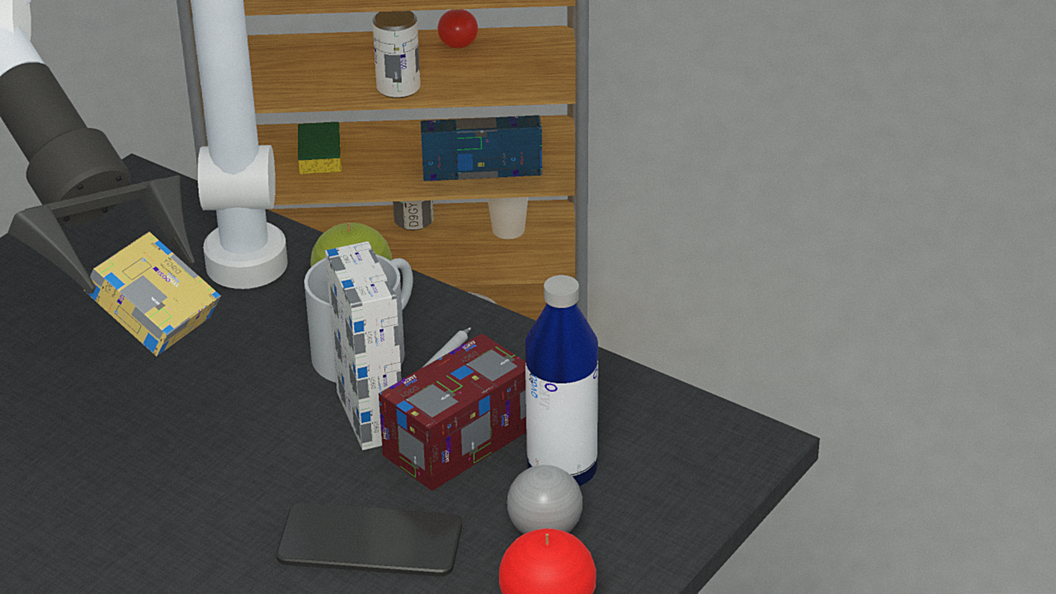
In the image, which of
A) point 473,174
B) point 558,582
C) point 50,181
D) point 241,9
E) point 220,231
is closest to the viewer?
point 50,181

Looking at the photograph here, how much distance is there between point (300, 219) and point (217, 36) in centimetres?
149.9

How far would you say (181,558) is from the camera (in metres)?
1.865

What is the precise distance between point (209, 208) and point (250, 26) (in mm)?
2312

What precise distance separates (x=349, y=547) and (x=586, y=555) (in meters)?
0.224

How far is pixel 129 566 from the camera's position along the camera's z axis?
1858 mm

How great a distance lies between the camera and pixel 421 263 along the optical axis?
3.410 metres

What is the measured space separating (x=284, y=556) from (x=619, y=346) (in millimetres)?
1703

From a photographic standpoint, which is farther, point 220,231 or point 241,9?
point 220,231

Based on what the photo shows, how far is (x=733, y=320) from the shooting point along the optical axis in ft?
11.693

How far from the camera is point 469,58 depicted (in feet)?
10.754

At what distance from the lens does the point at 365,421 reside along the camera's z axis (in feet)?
6.429

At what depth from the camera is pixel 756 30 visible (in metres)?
4.352

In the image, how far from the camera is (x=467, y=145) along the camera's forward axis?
10.723 feet

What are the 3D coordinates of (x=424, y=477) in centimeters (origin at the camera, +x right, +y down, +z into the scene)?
(-9.4, 16.4, 193.0)

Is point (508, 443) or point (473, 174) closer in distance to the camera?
point (508, 443)

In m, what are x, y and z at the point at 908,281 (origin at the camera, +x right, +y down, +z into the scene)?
(0.654, -0.026, 3.646)

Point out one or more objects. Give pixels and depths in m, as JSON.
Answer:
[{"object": "bottle", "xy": [562, 384], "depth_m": 1.859}]
